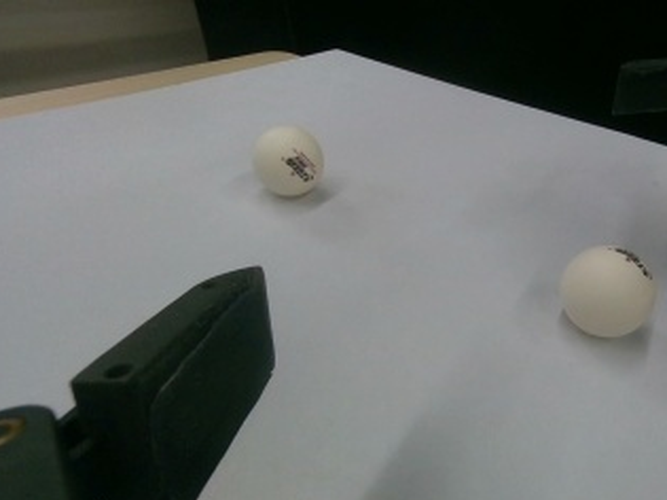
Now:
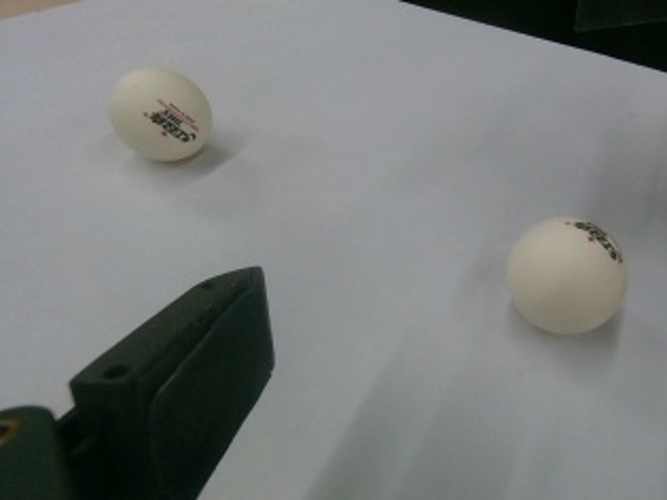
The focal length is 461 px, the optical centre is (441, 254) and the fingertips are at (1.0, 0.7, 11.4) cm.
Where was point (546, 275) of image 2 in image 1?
[593, 285]
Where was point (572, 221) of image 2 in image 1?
[613, 247]
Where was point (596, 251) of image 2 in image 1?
[631, 268]
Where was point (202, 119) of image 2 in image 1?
[319, 165]
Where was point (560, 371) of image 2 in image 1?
[601, 367]
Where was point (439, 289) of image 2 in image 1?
[502, 302]
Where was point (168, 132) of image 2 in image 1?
[296, 173]
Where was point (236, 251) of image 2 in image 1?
[336, 267]
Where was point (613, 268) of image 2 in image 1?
[644, 283]
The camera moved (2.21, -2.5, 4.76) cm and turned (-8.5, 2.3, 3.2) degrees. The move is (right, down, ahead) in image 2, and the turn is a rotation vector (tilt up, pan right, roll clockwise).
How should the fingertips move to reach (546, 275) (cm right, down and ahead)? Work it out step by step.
Match in image 1: (593, 285)
Lens distortion: small
Corrected for the turn = (593, 285) rotated by (8.5, -2.3, -3.2) degrees = (573, 209)
Shift in y = 209 - 275 = -66 px
Pixels from centre = 209 - 254 = -45 px
Depth = (focal length × move down - pixels from centre × move ahead) / shift = (461 × (-2.5) - (-45) × 4.76) / (-66) = (-1152.5 - (-214.2)) / (-66) = -938.3 / (-66) = 14.2 cm
Right of the camera = (x - centre x) × depth / focal length = (546 - 441) × 14.2 / 461 = 3.2 cm
Down from the camera = (y - centre y) × depth / focal length = (275 - 254) × 14.2 / 461 = 0.6 cm
Offset = (right, down, depth) - fingertips = (3.2, 0.6, 14.2) - (1.0, 0.7, 11.4) = (2.2, -0.1, 2.8) cm
Would closing now pinch that exact spot? no
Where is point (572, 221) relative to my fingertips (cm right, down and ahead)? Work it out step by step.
Match in image 1: (613, 247)
Lens distortion: small
Corrected for the turn = (613, 247) rotated by (8.5, -2.3, -3.2) degrees = (592, 169)
Shift in y = 169 - 221 = -52 px
Pixels from centre = 169 - 254 = -85 px
Depth = (focal length × move down - pixels from centre × move ahead) / shift = (461 × (-2.5) - (-85) × 4.76) / (-52) = (-1152.5 - (-404.6)) / (-52) = -747.9 / (-52) = 14.4 cm
Right of the camera = (x - centre x) × depth / focal length = (572 - 441) × 14.4 / 461 = 4.1 cm
Down from the camera = (y - centre y) × depth / focal length = (221 - 254) × 14.4 / 461 = -1.0 cm
Offset = (right, down, depth) - fingertips = (4.1, -1.0, 14.4) - (1.0, 0.7, 11.4) = (3.1, -1.7, 3.0) cm
Would closing now pinch that exact spot? no
